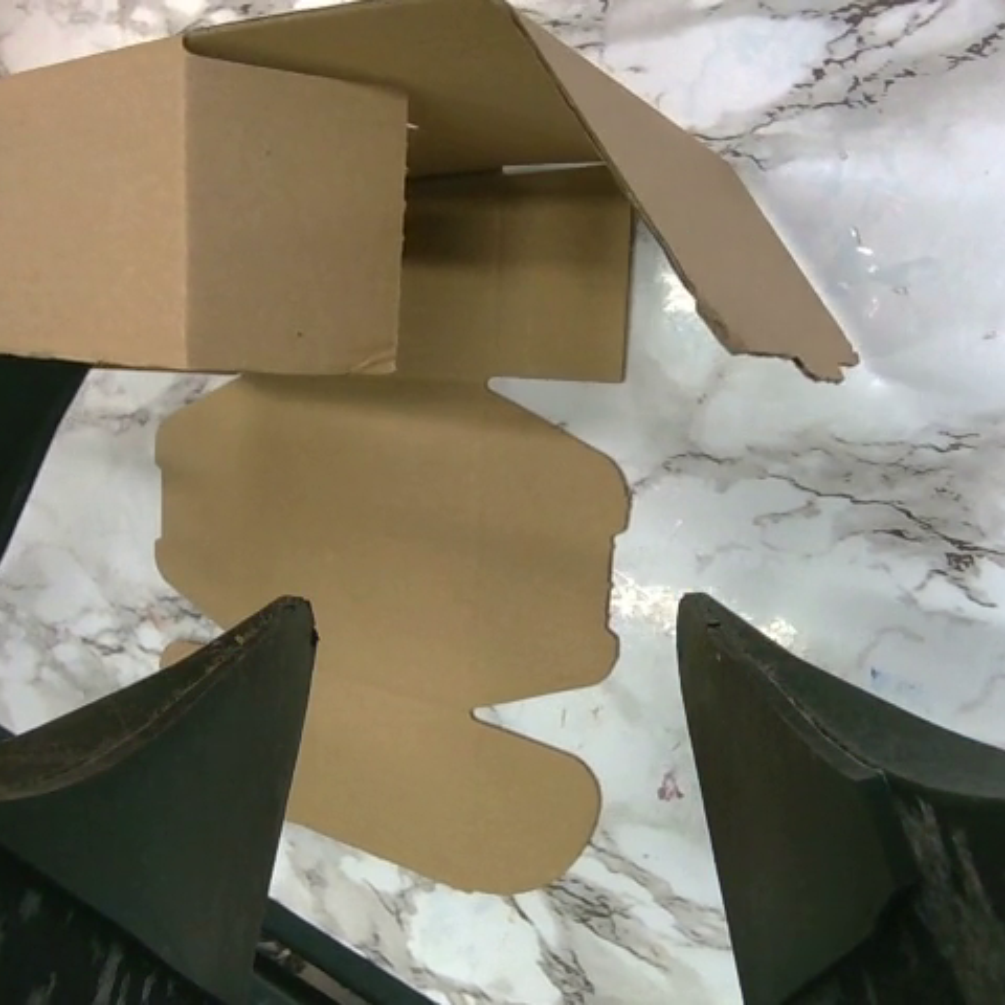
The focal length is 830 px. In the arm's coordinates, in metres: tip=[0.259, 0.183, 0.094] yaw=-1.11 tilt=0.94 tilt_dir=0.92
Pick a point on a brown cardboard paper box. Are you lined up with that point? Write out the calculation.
Brown cardboard paper box: at (181, 204)
Where the gripper would land if it went straight down: (660, 562)
Error right in the picture ≈ -0.049 m
Error up in the picture ≈ 0.075 m
Picture right, in the arm's axes = (cos(yaw), sin(yaw)) = (cos(-1.11), sin(-1.11)) = (0.445, -0.896)
Picture up, in the arm's axes = (-sin(yaw), cos(yaw)) = (0.896, 0.445)
Move = error right × picture right + error up × picture up = -0.049 × (0.445, -0.896) + 0.075 × (0.896, 0.445) = (0.045, 0.077) m
New position = tip + move = (0.259, 0.183) + (0.045, 0.077) = (0.304, 0.260) m
Distance to move = √(0.045² + 0.077²) = 0.089 m
Lined up (within 0.02 m)? 0.089 ≥ 0.02, so no
